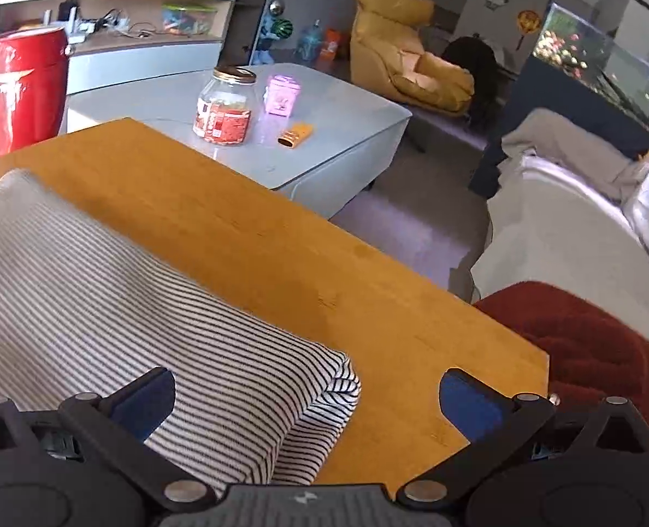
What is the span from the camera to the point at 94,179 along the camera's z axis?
353mm

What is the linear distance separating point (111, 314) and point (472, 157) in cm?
304.7

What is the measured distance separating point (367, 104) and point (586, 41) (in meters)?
1.46

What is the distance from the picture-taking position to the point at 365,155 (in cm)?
113.7

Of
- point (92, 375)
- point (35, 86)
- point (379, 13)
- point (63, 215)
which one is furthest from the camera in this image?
point (379, 13)

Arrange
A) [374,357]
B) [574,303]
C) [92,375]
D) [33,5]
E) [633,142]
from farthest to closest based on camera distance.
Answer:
[633,142], [33,5], [574,303], [374,357], [92,375]

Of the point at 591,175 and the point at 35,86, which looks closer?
the point at 35,86

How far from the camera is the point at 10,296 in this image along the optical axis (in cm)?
17.7

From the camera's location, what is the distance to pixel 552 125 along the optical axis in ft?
5.68

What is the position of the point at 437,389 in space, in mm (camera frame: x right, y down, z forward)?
(84, 92, 285)

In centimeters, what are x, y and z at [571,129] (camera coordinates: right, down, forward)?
(125.3, -68.1, 170.5)

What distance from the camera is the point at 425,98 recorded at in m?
2.09

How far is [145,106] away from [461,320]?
0.82m

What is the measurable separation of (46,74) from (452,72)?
7.113ft

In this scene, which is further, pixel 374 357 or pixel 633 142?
pixel 633 142

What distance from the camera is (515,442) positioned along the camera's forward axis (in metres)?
0.07

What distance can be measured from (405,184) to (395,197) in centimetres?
19.3

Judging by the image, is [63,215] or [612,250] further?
[612,250]

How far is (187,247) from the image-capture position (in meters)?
0.32

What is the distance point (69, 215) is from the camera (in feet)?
0.79

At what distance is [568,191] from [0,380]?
5.014 ft

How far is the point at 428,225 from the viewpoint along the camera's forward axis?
1.68 meters

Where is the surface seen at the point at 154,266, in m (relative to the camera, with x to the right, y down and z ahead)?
(-0.105, 0.001, 0.236)
